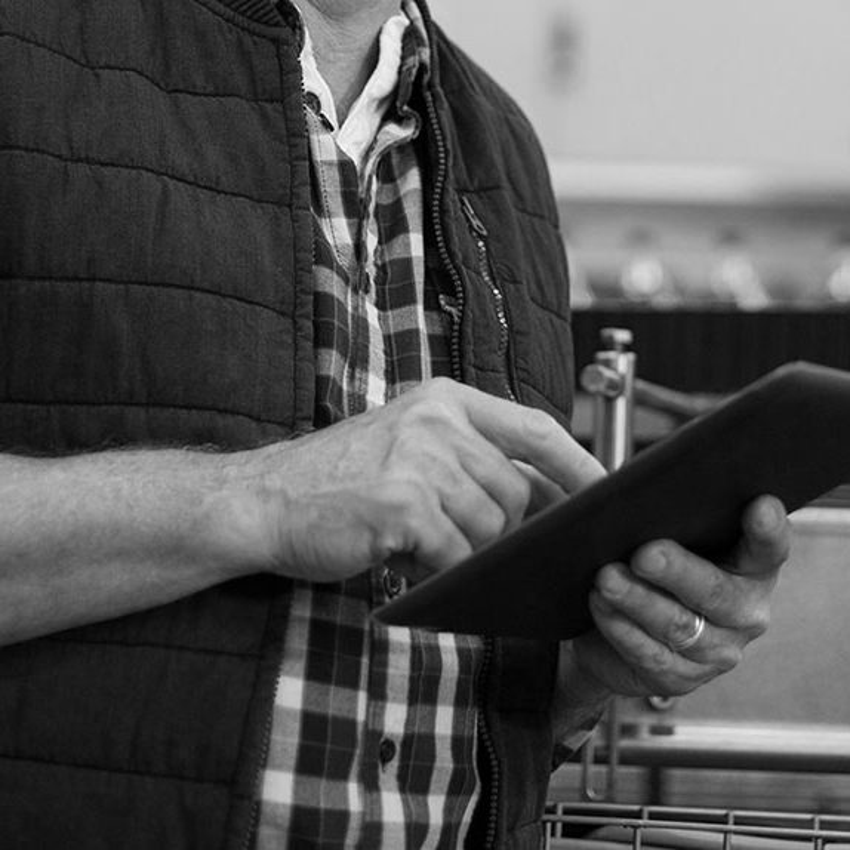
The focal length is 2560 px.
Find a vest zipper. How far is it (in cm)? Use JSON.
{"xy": [440, 240], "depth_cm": 141.0}
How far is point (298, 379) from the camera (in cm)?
128.0
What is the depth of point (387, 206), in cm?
142.4
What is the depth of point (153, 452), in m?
1.22
